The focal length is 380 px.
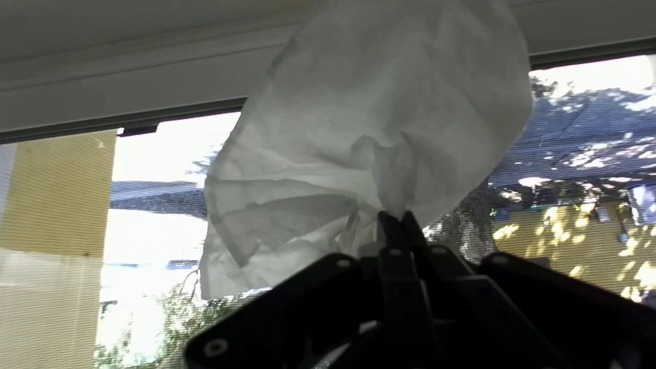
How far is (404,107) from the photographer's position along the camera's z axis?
15.9 cm

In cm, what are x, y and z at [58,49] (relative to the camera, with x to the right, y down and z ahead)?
(-18.8, -9.5, 26.0)

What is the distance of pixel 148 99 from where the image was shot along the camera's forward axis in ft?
0.826

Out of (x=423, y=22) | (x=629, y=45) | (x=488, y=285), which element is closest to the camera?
(x=488, y=285)

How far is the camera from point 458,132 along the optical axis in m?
0.161

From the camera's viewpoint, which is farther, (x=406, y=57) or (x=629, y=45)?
(x=629, y=45)

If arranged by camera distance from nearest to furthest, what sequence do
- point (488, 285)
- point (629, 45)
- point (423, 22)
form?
1. point (488, 285)
2. point (423, 22)
3. point (629, 45)

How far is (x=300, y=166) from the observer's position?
0.551ft

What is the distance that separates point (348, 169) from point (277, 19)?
12.9 cm

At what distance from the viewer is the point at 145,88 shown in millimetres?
253

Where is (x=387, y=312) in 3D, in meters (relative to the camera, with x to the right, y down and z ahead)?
(0.014, 0.030, 0.090)

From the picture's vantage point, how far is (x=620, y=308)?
97mm

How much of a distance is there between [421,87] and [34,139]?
0.287 m

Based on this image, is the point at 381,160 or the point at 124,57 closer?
the point at 381,160

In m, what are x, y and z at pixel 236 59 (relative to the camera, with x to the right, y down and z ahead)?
(-0.062, -0.084, 0.245)

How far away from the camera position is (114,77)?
0.844ft

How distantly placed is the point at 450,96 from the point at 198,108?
0.168 m

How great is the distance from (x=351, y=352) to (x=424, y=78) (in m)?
0.115

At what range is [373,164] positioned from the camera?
163mm

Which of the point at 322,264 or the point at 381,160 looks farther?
the point at 381,160

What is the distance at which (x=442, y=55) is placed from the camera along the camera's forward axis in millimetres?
157

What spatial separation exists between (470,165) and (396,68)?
0.171ft

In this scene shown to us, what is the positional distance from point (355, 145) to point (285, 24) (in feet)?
0.395
